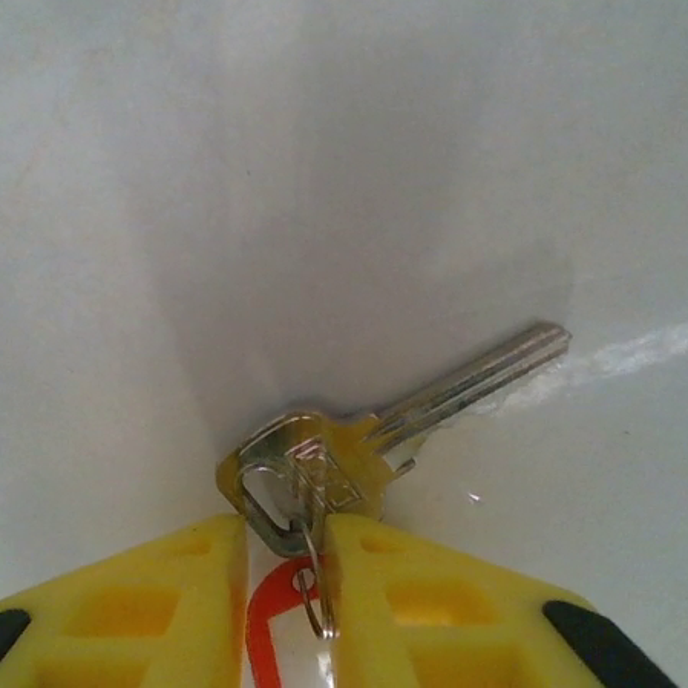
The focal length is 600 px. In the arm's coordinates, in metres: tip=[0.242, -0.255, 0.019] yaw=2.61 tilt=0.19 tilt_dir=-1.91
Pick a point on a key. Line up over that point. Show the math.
Key: at (311, 465)
Where the gripper would land: (286, 543)
Offset right in the image ≈ 0.003 m
Offset up in the image ≈ 0.016 m
Image right, in the arm's axes = (cos(yaw), sin(yaw)) = (cos(2.61), sin(2.61)) = (-0.862, 0.507)
Image up, in the arm's axes = (-sin(yaw), cos(yaw)) = (-0.507, -0.862)
Move = offset right · image right + offset up · image up = 0.003 · (-0.862, 0.507) + 0.016 · (-0.507, -0.862) = (-0.011, -0.012) m
Target = tip + move = (0.242, -0.255) + (-0.011, -0.012) = (0.231, -0.267) m
Distance to move = √((-0.011)² + (-0.012)²) = 0.016 m
Lined up before moving (within 0.02 m)? 0.016 < 0.02, so yes
